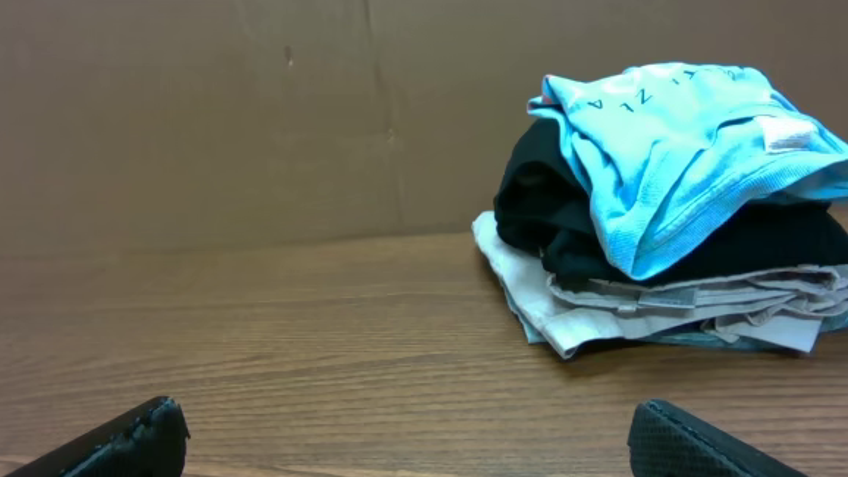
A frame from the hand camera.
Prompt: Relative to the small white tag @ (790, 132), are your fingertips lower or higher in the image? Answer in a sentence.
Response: In the image, the fingertips appear lower than the small white tag @ (790, 132).

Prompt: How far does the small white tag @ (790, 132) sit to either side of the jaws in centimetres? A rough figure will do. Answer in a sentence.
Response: The lateral shift required before the jaws line up with the small white tag @ (790, 132) is 23cm to the right.

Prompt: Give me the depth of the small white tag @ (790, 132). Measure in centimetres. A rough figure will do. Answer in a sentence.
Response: The small white tag @ (790, 132) lies at roughly 29cm from the camera.

